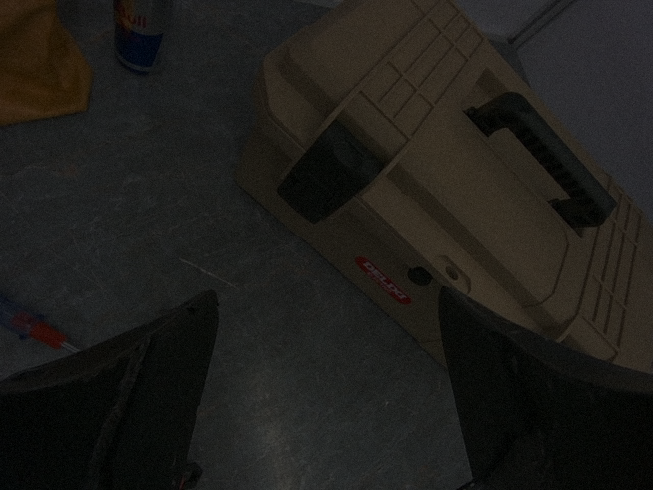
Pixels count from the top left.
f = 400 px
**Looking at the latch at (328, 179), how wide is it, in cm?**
5.0 cm

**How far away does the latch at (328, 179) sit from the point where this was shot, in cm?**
31.4 cm

